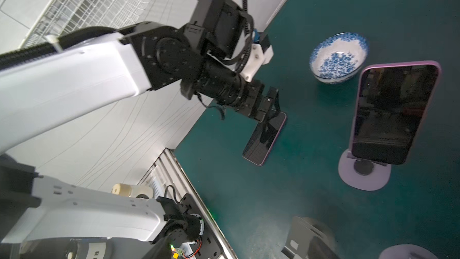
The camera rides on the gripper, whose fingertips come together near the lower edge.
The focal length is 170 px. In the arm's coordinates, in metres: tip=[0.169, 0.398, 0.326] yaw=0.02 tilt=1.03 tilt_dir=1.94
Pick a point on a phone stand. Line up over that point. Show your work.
Phone stand: pixel (363, 174)
Going straight down, the gripper lands at: (316, 243)
Error right in the picture ≈ 0.106 m
Error up in the picture ≈ 0.111 m
Picture right, in the arm's axes = (cos(yaw), sin(yaw)) = (cos(0.02), sin(0.02)) = (1.000, 0.020)
Picture up, in the arm's axes = (-sin(yaw), cos(yaw)) = (-0.020, 1.000)
Move = error right * picture right + error up * picture up = 0.106 * (1.000, 0.020) + 0.111 * (-0.020, 1.000) = (0.104, 0.113) m
New position = tip + move = (0.169, 0.398) + (0.104, 0.113) = (0.273, 0.511) m
Distance to move = sqrt(0.104^2 + 0.113^2) = 0.154 m
Lined up already (within 0.02 m)? 0.154 >= 0.02, so no
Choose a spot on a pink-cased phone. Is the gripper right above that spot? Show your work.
Pink-cased phone: pixel (366, 68)
Going straight down, the gripper lands at: (316, 243)
Error right in the picture ≈ 0.119 m
Error up in the picture ≈ 0.181 m
Picture right, in the arm's axes = (cos(yaw), sin(yaw)) = (cos(0.02), sin(0.02)) = (1.000, 0.020)
Picture up, in the arm's axes = (-sin(yaw), cos(yaw)) = (-0.020, 1.000)
Move = error right * picture right + error up * picture up = 0.119 * (1.000, 0.020) + 0.181 * (-0.020, 1.000) = (0.115, 0.183) m
New position = tip + move = (0.169, 0.398) + (0.115, 0.183) = (0.284, 0.581) m
Distance to move = sqrt(0.115^2 + 0.183^2) = 0.216 m
Lined up (within 0.02 m)? 0.216 >= 0.02, so no
